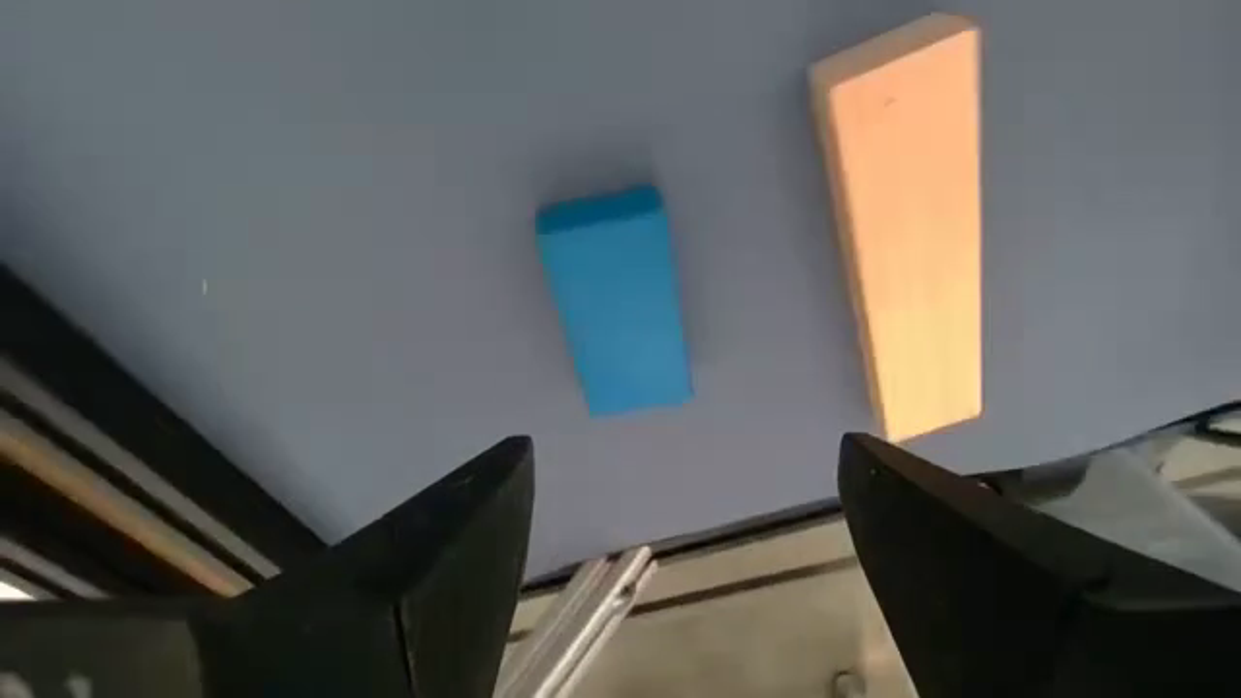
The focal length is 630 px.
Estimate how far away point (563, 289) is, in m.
0.14
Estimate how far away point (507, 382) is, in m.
0.17
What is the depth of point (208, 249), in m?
0.14
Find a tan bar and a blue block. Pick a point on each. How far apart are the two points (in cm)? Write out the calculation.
Tan bar: at (910, 223), depth ≈ 14.0 cm
Blue block: at (617, 299), depth ≈ 14.6 cm
Offset in the image plane ≈ 6.8 cm
Depth offset = 14.6 - 14.0 = 0.6 cm
Straight-line distance = √(offset in the image plane² + depth offset²) = √(6.8² + 0.6²) = 6.8 cm
